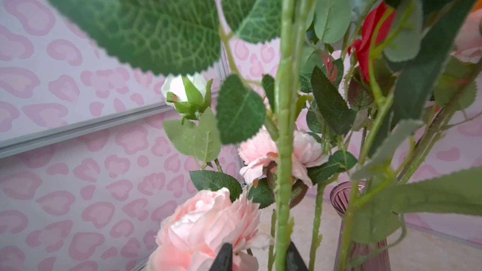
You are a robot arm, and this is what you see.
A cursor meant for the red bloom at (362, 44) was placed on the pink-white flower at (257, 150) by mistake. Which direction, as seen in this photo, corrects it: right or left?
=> right
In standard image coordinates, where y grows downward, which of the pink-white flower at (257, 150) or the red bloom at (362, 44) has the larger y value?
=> the pink-white flower
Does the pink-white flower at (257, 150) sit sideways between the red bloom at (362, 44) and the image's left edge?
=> yes
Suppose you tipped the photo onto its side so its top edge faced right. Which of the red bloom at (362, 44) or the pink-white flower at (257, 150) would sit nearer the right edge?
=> the red bloom
